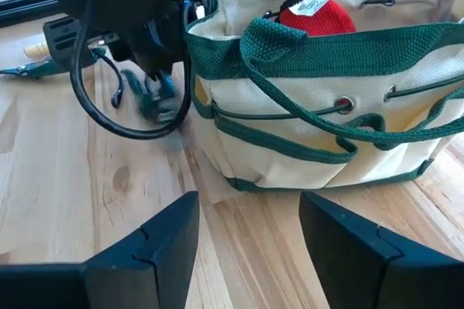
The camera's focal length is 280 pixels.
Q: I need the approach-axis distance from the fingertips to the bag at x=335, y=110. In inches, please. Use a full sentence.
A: Projected onto the approach axis, the distance from the fingertips to the bag at x=335, y=110 comes to 2.1 inches.
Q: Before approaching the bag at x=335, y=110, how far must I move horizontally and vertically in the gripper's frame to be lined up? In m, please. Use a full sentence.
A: The alignment correction needed for the bag at x=335, y=110 in the gripper's frame is 0.047 metres to the right and 0.025 metres up.
